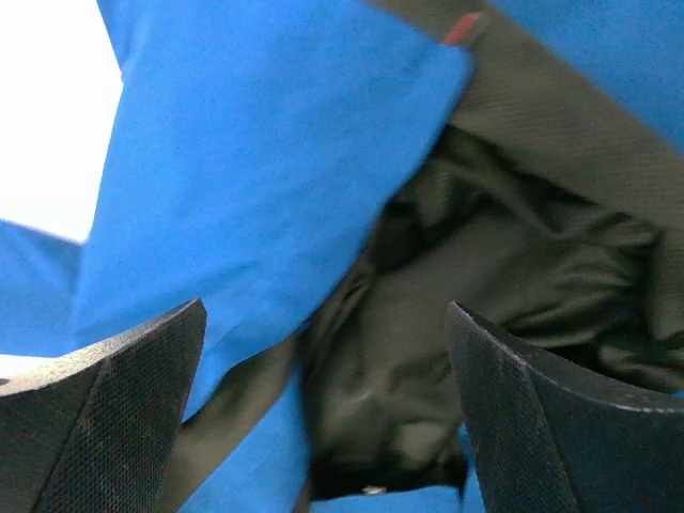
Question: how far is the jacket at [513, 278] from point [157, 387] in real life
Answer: about 20.1 centimeters

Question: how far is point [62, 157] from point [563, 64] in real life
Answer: about 33.5 centimeters

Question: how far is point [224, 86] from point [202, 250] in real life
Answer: about 8.9 centimeters

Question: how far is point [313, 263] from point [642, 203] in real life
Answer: about 14.7 centimeters

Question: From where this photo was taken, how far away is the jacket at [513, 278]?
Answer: about 24.3 centimeters

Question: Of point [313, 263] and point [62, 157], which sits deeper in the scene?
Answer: point [62, 157]

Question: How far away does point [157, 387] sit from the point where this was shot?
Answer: about 11.2 centimeters

